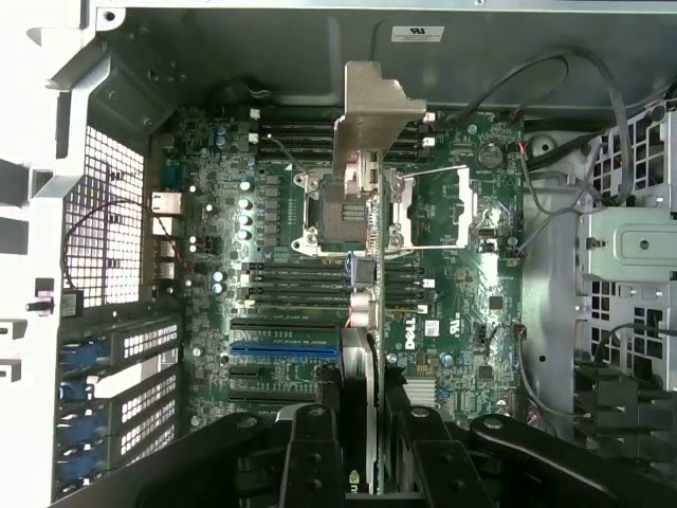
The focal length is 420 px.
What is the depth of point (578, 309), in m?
0.357
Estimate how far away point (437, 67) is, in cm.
28.5
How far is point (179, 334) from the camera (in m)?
0.346
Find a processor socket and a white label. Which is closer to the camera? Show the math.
Processor socket: pixel (349, 206), depth ≈ 35.0 cm
White label: pixel (415, 32), depth ≈ 24.4 cm
Comparison: 24.4 < 35.0
Closer to the camera: white label
